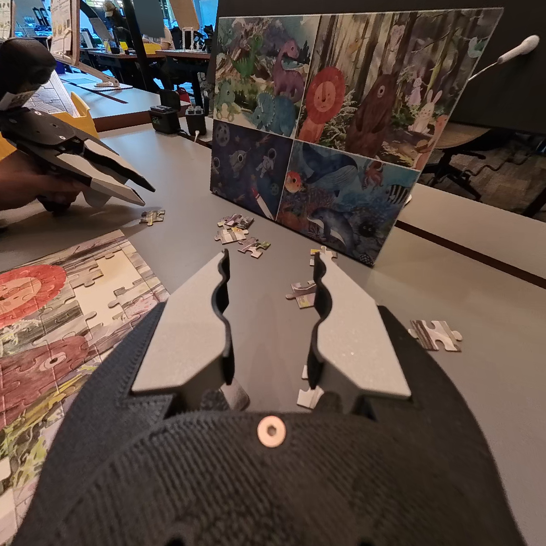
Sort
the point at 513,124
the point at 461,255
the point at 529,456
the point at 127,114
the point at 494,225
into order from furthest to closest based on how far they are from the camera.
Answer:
the point at 127,114 > the point at 494,225 > the point at 461,255 > the point at 513,124 > the point at 529,456

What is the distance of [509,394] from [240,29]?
46.9 cm

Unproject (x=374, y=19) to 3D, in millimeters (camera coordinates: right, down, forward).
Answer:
(92, -229, 207)

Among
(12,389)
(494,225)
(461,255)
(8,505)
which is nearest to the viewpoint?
(8,505)

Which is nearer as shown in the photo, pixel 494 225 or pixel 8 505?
pixel 8 505

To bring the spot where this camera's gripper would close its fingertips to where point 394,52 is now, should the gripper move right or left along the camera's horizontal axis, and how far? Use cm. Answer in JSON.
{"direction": "right", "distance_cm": 10.9}

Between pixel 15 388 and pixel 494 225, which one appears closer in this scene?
pixel 15 388

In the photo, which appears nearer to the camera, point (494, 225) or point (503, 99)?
point (503, 99)

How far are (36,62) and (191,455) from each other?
15.17 inches

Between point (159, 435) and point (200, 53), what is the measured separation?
2.89 metres

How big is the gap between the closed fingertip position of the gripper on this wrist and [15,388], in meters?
0.23

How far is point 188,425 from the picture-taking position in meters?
0.05

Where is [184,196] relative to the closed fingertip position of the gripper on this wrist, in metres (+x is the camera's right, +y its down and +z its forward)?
(-0.155, -0.120, 0.248)

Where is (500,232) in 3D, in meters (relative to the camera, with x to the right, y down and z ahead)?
(0.336, -0.059, 0.338)

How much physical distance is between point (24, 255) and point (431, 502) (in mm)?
422

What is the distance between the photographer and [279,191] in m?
0.33

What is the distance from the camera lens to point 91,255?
0.947 ft

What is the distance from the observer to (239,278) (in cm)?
26.7

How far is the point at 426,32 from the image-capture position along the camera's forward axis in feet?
0.62

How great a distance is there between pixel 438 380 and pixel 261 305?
7.30 inches

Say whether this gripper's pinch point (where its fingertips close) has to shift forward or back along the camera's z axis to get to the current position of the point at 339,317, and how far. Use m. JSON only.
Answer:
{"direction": "back", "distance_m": 0.068}

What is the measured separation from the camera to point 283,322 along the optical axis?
22.6cm

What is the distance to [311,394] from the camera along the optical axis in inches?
7.10

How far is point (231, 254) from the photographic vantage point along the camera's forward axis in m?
0.30

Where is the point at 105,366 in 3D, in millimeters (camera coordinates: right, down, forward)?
(-49, 27, 67)

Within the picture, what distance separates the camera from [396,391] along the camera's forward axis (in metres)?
0.06

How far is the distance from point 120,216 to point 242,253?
212mm
